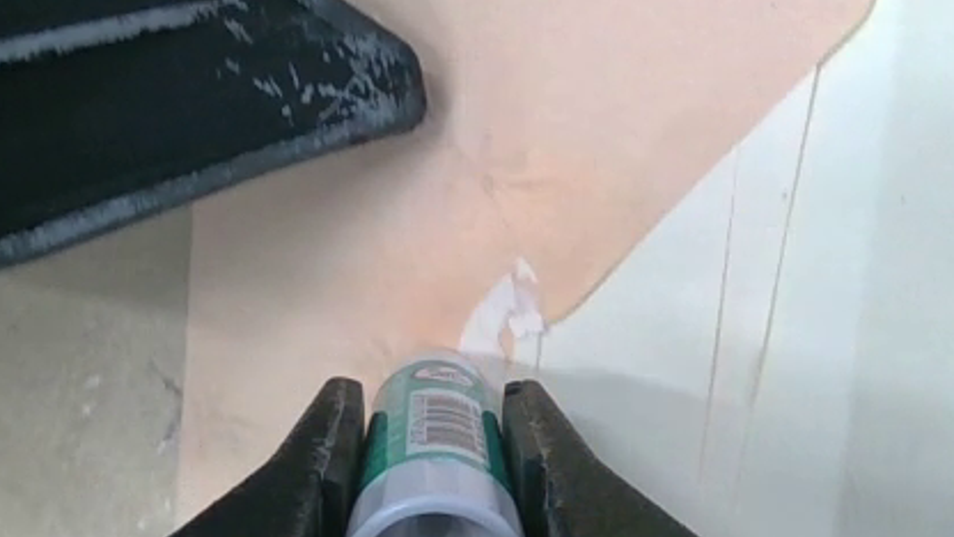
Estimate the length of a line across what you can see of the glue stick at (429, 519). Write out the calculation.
Physical span: about 1.7 cm
Opposite edges: (349, 519), (517, 519)
Span in pixels = 517 - 349 = 168 px
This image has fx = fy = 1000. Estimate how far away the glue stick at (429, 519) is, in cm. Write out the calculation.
Distance = focal length * physical span / span in pixels = 1000 * 1.7 / 168 = 10.1 cm
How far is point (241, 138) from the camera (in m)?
0.140
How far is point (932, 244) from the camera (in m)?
0.156
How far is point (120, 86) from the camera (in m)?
0.130
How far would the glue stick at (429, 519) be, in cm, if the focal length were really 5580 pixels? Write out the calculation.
Distance = focal length * physical span / span in pixels = 5580 * 1.7 / 168 = 56.5 cm
